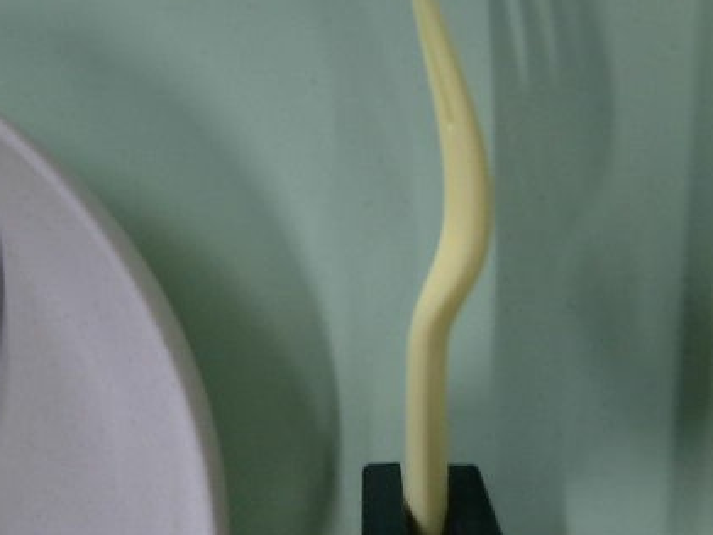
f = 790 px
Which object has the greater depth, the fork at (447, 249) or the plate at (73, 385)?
the plate
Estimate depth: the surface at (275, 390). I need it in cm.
17.6 centimeters
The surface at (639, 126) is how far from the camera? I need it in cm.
14.2 centimeters
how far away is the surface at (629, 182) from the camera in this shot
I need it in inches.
5.7 inches
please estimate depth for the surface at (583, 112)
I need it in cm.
14.5 centimeters
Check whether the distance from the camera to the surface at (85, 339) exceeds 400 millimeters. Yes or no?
no
